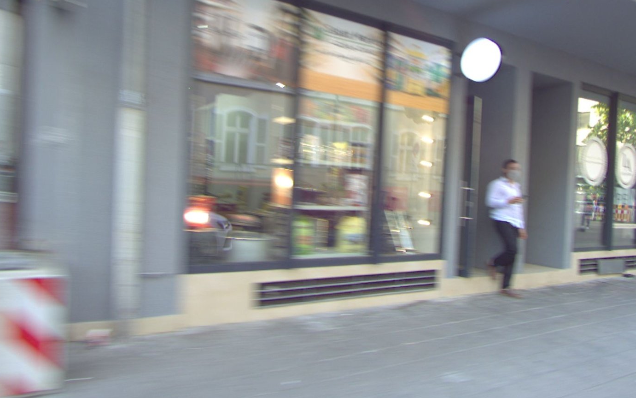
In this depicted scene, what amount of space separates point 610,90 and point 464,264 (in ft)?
15.0

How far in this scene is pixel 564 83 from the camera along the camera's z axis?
747 cm

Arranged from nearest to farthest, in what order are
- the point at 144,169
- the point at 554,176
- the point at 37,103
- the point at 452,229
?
the point at 37,103 → the point at 144,169 → the point at 452,229 → the point at 554,176

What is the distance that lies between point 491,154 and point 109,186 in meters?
5.38

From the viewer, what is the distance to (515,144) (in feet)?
22.2

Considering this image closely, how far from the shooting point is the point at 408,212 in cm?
649

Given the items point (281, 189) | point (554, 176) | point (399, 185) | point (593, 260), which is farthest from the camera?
point (593, 260)

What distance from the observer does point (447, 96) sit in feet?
19.4

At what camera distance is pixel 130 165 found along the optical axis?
12.4 ft

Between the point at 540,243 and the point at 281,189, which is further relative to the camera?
the point at 540,243

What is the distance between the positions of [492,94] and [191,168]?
4.62 meters

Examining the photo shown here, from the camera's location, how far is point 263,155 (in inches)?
465

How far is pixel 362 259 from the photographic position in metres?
5.28

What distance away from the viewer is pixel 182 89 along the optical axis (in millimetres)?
3981

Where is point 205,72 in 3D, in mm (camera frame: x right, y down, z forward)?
(-1056, -1136, 4165)

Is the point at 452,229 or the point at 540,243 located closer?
the point at 452,229

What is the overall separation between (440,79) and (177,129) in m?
3.52

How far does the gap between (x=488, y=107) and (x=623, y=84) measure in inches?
134

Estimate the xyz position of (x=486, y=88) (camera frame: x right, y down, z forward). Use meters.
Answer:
(2.54, -1.60, 7.01)

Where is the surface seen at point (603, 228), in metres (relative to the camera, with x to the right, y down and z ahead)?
(5.00, 0.50, 8.28)

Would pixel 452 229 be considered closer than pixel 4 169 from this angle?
No

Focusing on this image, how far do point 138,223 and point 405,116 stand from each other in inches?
164

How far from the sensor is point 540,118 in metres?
7.77
